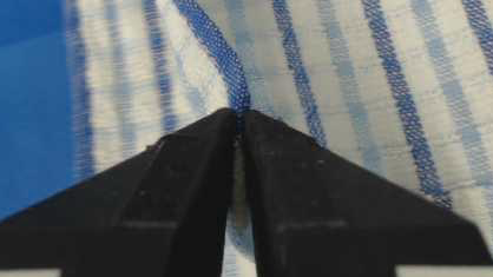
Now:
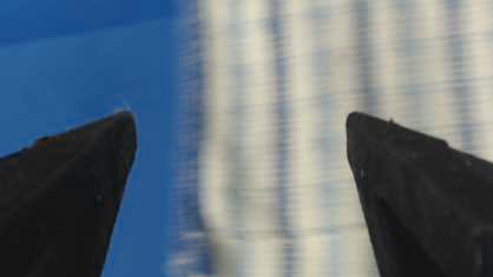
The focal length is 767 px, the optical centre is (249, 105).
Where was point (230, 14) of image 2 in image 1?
[115, 24]
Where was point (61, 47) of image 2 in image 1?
out of view
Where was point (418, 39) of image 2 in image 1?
[296, 31]
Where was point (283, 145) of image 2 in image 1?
hidden
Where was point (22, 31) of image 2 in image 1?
out of view
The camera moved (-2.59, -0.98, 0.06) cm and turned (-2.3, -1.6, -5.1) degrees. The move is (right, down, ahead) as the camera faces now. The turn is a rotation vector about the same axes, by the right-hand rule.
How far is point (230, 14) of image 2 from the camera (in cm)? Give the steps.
Same point in image 1: (115, 24)
Lens distortion: small
With the camera's turn undone = (115, 24) rotated by (2.3, 1.6, 5.1) degrees = (145, -18)
Parallax in x = 145 - 230 = -85 px
Pixels from centre = 145 - 249 = -104 px
Depth = (focal length × move right - pixels from centre × move ahead) / parallax = (767 × (-2.59) - (-104) × 0.06) / (-85) = (-1986.53 - (-6.24)) / (-85) = -1980.29 / (-85) = 23.3 cm
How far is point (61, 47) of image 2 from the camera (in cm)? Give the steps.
Same point in image 1: out of view, so can't triangulate
Depth by eye ≈ 24.7 cm
